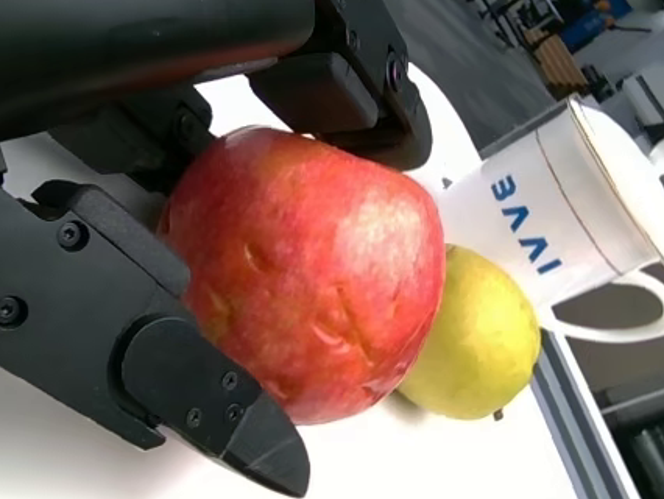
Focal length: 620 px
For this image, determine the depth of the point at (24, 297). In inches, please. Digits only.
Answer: 3.3
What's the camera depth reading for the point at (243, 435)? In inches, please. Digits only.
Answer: 4.7
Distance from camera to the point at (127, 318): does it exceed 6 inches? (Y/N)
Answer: N
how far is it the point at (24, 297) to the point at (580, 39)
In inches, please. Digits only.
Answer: 177.2
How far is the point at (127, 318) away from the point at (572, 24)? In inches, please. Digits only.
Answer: 178.3
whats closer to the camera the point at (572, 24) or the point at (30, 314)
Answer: point at (30, 314)
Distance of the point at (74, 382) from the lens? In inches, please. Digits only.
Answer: 3.7
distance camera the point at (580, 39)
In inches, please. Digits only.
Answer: 158.6
